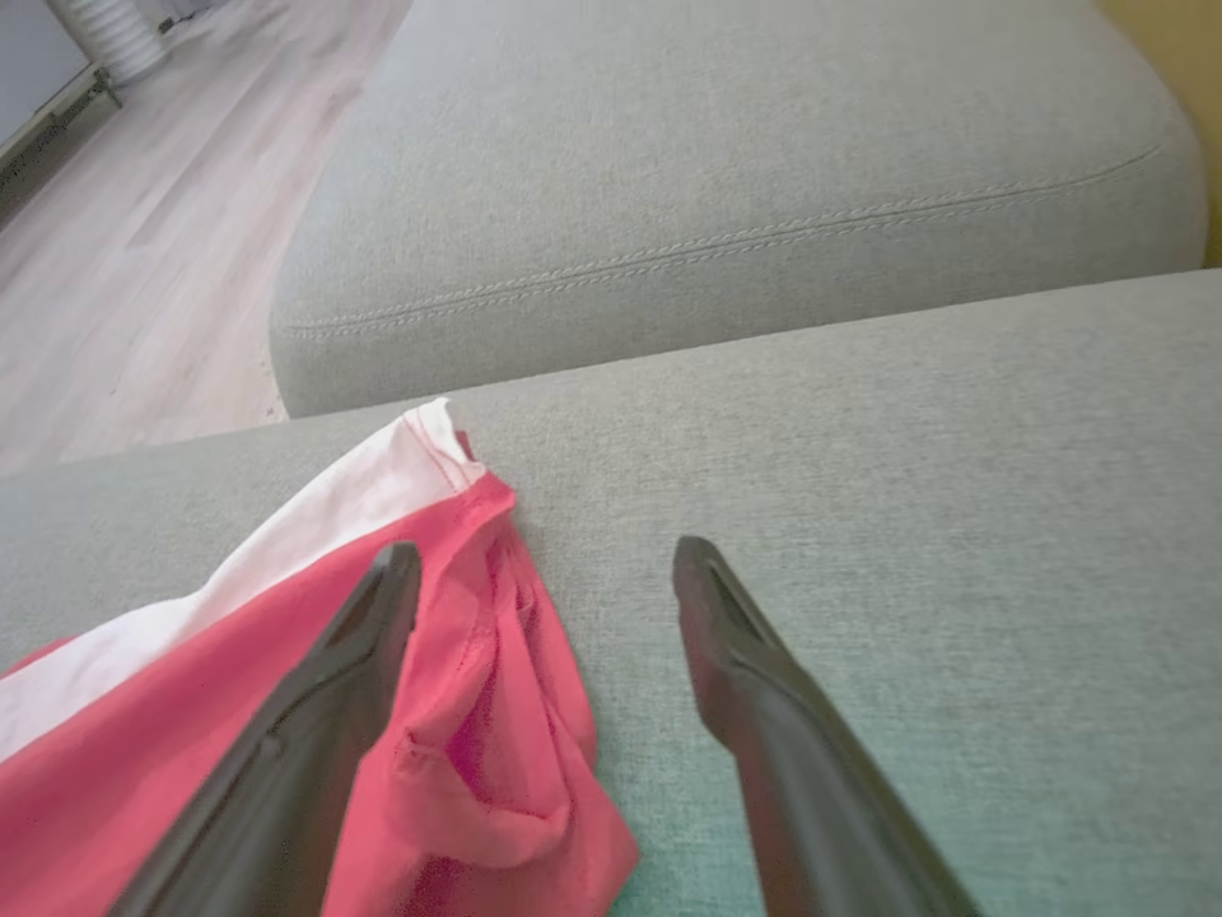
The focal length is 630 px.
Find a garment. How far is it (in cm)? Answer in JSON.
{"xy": [7, 819], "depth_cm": 16.3}
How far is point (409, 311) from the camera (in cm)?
37.4
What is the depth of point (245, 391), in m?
0.981
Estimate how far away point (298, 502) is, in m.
0.200
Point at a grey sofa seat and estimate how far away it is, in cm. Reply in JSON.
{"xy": [640, 176], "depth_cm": 34.2}
